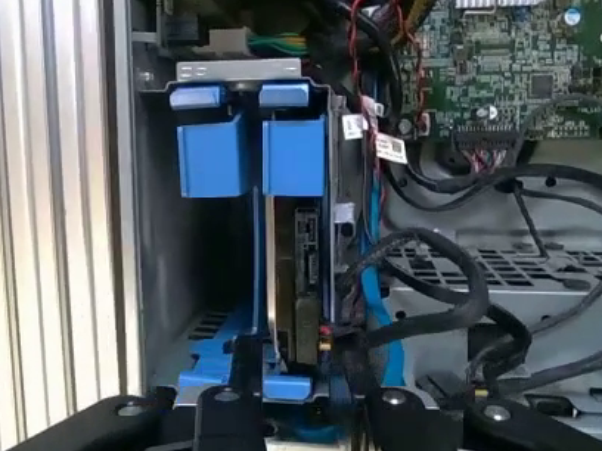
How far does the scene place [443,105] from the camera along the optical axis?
32.7cm

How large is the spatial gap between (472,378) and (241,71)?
0.530ft

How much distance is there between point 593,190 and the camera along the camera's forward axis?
1.112 ft

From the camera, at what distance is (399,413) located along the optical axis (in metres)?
0.101

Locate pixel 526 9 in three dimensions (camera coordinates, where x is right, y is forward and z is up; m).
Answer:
(0.120, 0.314, 0.116)

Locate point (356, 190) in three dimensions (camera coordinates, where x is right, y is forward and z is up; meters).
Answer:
(0.025, 0.272, 0.016)

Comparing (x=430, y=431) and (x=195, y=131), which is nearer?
(x=430, y=431)

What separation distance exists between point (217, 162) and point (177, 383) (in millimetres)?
82

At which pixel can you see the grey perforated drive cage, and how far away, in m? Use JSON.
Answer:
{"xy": [545, 261], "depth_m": 0.313}

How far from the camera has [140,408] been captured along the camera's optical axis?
0.330ft

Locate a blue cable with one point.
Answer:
(374, 294)

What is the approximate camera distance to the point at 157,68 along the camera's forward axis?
21.0 centimetres

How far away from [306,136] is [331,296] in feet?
0.201

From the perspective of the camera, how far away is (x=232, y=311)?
0.295 m

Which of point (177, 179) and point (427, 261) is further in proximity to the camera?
point (427, 261)

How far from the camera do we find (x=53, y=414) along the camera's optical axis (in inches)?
15.71

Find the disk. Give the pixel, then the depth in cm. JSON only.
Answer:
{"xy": [295, 261], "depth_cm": 21.3}

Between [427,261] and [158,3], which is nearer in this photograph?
[158,3]

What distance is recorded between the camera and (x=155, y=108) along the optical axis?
0.704 ft

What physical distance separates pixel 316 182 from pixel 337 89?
93 mm
